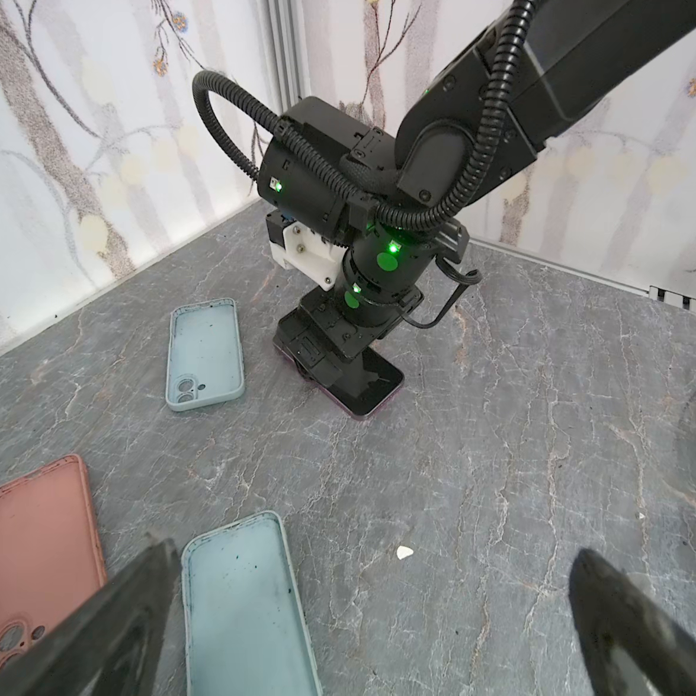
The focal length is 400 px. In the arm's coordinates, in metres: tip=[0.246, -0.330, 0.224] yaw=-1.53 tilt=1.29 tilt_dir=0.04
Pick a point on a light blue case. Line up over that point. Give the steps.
Light blue case: at (205, 351)
Going straight down, the gripper lands: below the image
Error right in the image ≈ -0.181 m
Error up in the image ≈ 0.282 m
Image right, in the arm's axes = (cos(yaw), sin(yaw)) = (cos(-1.53), sin(-1.53)) = (0.041, -0.999)
Image up, in the arm's axes = (-sin(yaw), cos(yaw)) = (0.999, 0.041)
Move = error right × image right + error up × image up = -0.181 × (0.041, -0.999) + 0.282 × (0.999, 0.041) = (0.274, 0.192) m
Target = tip + move = (0.246, -0.330) + (0.274, 0.192) = (0.520, -0.138) m
Length of the move = √(0.274² + 0.192²) = 0.335 m
Already lined up (within 0.02 m)? 0.335 ≥ 0.02, so no
